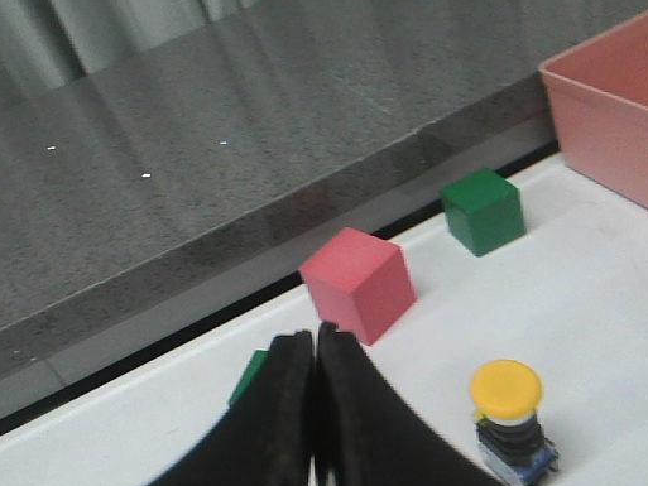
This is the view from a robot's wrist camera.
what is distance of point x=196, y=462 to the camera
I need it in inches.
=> Roughly 2.8 in.
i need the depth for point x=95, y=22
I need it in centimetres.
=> 100.4 cm.
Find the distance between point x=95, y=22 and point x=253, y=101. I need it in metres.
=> About 0.469 m, straight-line.
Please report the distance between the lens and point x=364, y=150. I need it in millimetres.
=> Depth: 534 mm.
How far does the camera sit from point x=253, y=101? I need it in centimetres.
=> It's 69.6 cm away.
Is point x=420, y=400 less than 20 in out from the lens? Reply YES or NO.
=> YES
